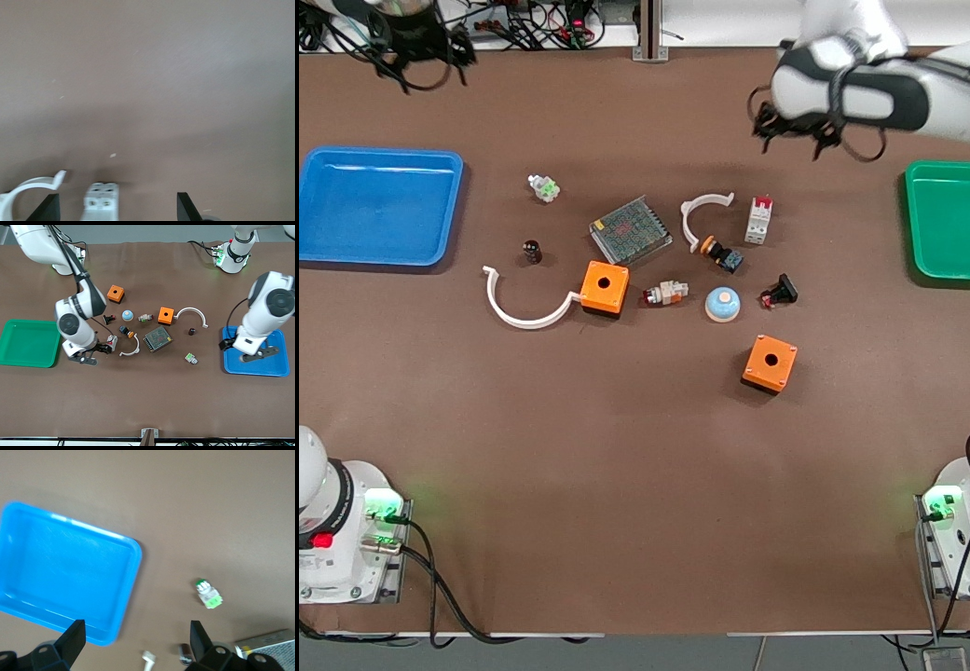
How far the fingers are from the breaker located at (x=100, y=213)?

3.6 inches away.

